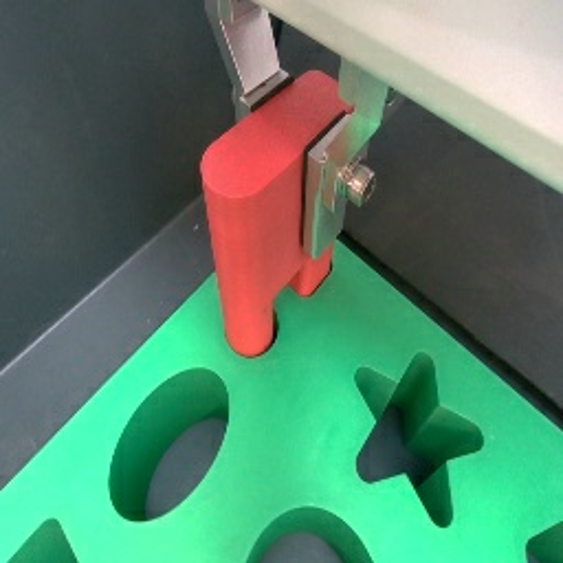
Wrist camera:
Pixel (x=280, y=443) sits 5.5 inches from the camera.
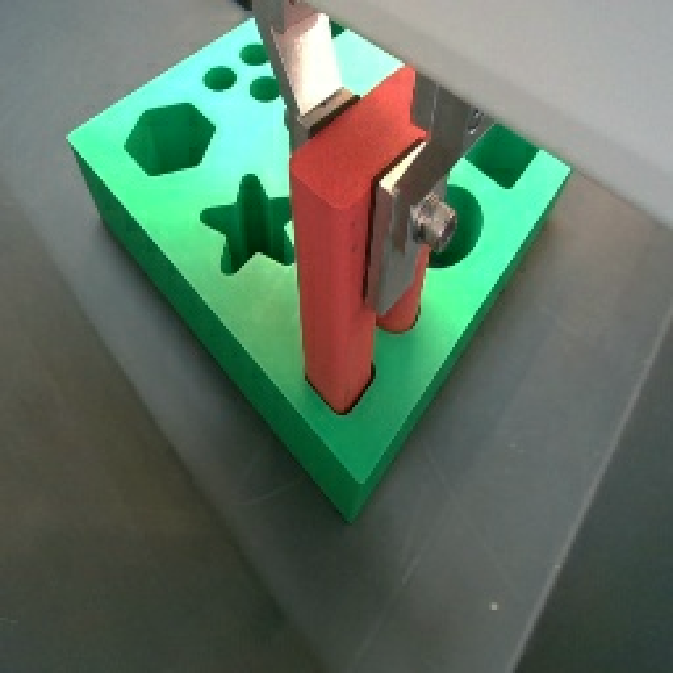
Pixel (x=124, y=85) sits 13.9 inches from the camera.
